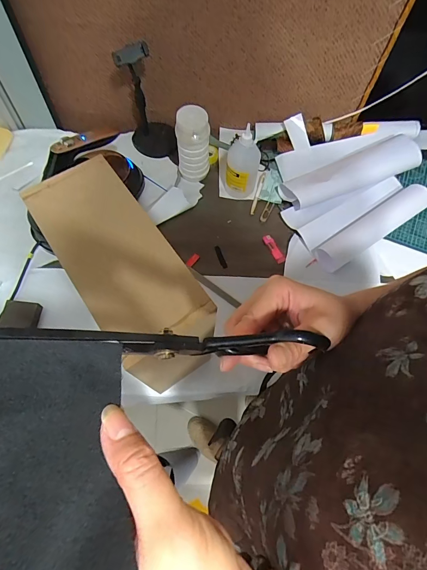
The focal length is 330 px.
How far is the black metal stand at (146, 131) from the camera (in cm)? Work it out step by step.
Opposite edges: (132, 42), (159, 158)
Actual span ≈ 29.3 cm
Apparent span = √((159 − 132)² + (158 − 42)²) = 119 px
Distance from the camera = focal length × actual span ÷ apparent span = 330 × 29.3 ÷ 119 = 81.3 cm
